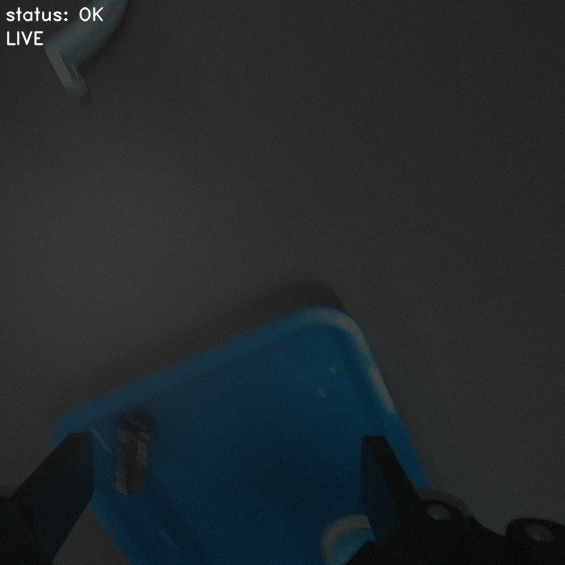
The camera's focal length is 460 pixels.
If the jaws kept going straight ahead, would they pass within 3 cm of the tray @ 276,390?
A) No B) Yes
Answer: A)
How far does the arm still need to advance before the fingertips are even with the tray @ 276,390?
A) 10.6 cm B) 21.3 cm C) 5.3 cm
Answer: B)
